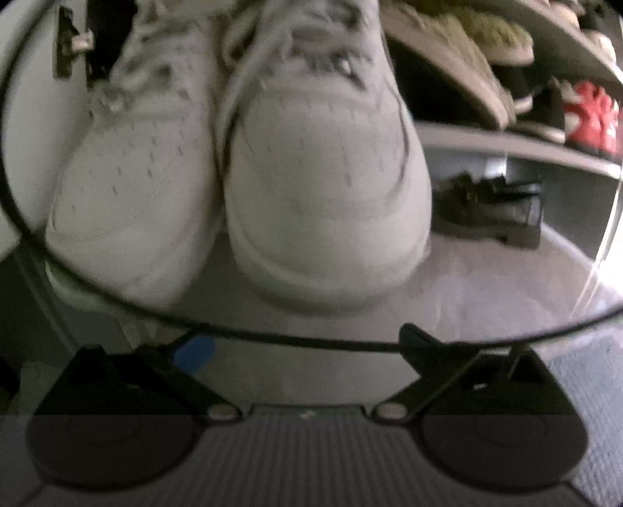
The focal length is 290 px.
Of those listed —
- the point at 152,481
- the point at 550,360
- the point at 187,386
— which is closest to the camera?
the point at 152,481

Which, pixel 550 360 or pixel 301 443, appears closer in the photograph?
pixel 301 443

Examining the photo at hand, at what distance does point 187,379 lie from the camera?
2.89 inches

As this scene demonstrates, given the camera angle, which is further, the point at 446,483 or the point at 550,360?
the point at 550,360

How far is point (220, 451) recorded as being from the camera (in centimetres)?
4.7

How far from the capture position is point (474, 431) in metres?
0.048

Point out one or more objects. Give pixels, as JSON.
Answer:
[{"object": "grey shelf", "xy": [518, 146]}, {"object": "red shoe", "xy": [592, 113]}, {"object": "pale floor", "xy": [487, 289]}, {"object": "black loafer", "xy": [491, 213]}]

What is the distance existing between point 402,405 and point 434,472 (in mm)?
24

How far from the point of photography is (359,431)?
54 mm

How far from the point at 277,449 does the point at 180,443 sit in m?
0.021

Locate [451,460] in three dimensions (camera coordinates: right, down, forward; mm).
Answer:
(27, 39, 41)

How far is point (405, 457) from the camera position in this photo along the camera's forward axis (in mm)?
45

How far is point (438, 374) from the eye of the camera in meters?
0.077

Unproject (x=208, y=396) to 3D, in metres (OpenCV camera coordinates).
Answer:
(-0.027, 0.036, 0.066)

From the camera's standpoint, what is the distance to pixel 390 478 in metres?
0.040

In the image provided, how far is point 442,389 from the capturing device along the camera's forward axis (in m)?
0.070

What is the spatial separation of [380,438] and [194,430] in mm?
40
